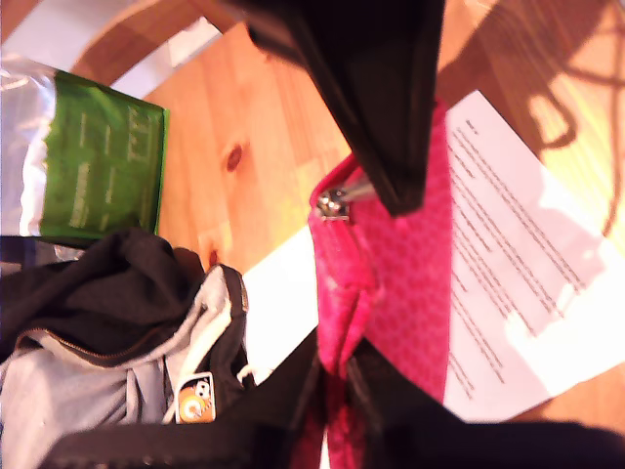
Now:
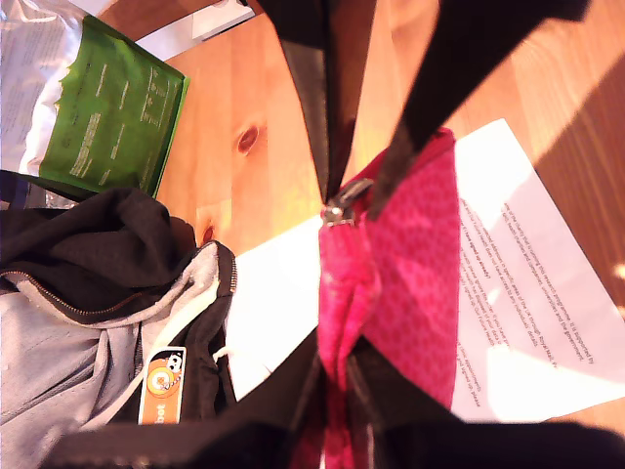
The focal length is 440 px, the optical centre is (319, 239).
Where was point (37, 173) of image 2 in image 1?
[38, 232]
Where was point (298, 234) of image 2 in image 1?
[298, 242]
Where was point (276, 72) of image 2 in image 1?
[249, 87]
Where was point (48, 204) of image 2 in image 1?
[58, 257]
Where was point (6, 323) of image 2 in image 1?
[35, 381]
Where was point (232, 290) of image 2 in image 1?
[245, 309]
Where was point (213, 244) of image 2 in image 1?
[218, 267]
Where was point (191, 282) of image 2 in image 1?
[205, 308]
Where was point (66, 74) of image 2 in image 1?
[48, 132]
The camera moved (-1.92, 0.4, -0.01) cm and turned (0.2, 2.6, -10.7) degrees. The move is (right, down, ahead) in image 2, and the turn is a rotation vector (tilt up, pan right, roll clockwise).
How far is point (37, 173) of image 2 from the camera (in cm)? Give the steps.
Same point in image 1: (38, 232)
Lens distortion: small
Without the rotation = (38, 232) rotated by (-0.2, -2.6, 10.7) degrees = (16, 178)
Disparity in x = 16 - 37 = -21 px
Pixels from centre = 16 - 319 = -303 px
Depth = (focal length * move right - pixels from centre * move ahead) / disparity = (440 * (-1.92) - (-303) * (-0.01)) / (-21) = (-844.8 - 3.03) / (-21) = -847.83 / (-21) = 40.4 cm
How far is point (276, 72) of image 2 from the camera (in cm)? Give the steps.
Same point in image 1: (249, 87)
Lens distortion: small
Without the rotation = (249, 87) rotated by (-0.2, -2.6, 10.7) degrees = (258, 75)
Disparity in x = 258 - 276 = -18 px
Pixels from centre = 258 - 319 = -61 px
Depth = (focal length * move right - pixels from centre * move ahead) / disparity = (440 * (-1.92) - (-61) * (-0.01)) / (-18) = (-844.8 - 0.61) / (-18) = -845.41 / (-18) = 47.0 cm
